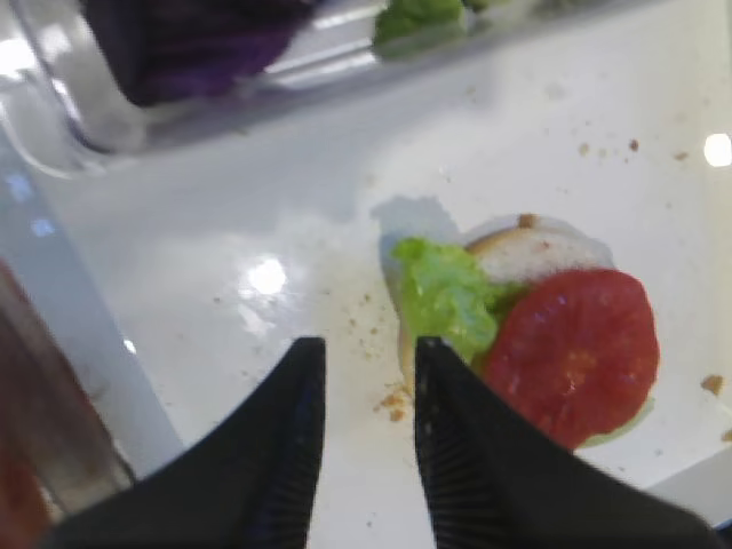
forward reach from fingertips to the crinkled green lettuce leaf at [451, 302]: 5 centimeters
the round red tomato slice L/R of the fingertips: right
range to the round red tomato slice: 19 centimeters
